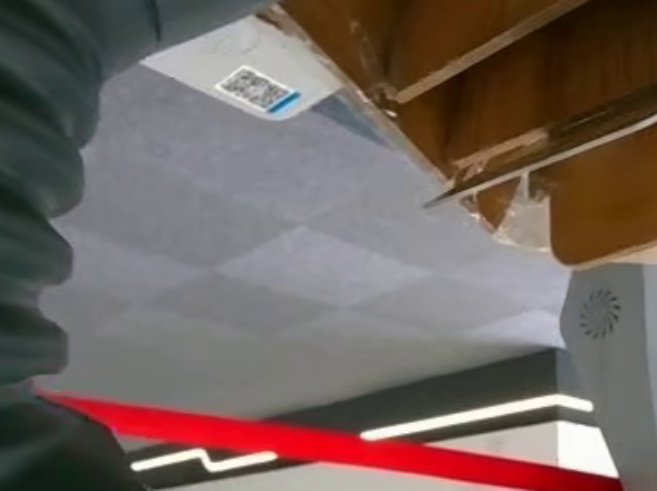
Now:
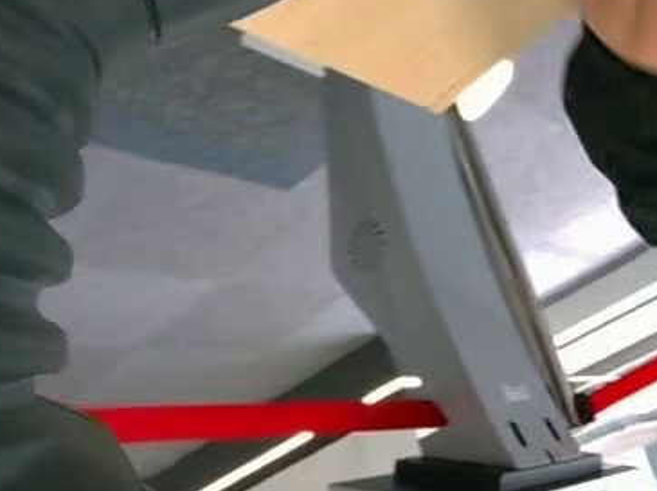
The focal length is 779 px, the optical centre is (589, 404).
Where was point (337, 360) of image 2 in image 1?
[504, 360]
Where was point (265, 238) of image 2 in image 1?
[487, 248]
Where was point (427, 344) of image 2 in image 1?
[630, 424]
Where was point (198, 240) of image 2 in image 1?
[431, 236]
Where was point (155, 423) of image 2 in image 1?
[394, 456]
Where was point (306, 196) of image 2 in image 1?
hidden
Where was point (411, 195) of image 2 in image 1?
[654, 279]
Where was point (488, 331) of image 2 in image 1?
out of view
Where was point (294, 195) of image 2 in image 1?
hidden
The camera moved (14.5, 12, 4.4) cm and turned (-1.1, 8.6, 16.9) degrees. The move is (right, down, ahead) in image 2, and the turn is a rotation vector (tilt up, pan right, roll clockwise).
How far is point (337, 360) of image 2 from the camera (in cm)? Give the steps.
Same point in image 1: (504, 360)
Lens distortion: small
Without the rotation = (504, 360) rotated by (1.1, -8.6, -16.9) degrees = (373, 389)
Parallax in x = 373 − 337 = 36 px
Pixels from centre = 373 − 589 = -216 px
Depth = (focal length × move right − pixels from centre × move ahead) / parallax = (779 × 14.5 − (-216) × 4.4) / 36 = (11295.5 − (-950.4)) / 36 = 12245.9 / 36 = 340.2 cm
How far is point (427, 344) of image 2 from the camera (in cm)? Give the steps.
Same point in image 1: (630, 424)
Lens distortion: small
Without the rotation = (630, 424) rotated by (1.1, -8.6, -16.9) degrees = (516, 414)
Parallax in x = 516 − 427 = 89 px
Pixels from centre = 516 − 589 = -73 px
Depth = (focal length × move right − pixels from centre × move ahead) / parallax = (779 × 14.5 − (-73) × 4.4) / 89 = (11295.5 − (-321.2)) / 89 = 11616.7 / 89 = 130.5 cm
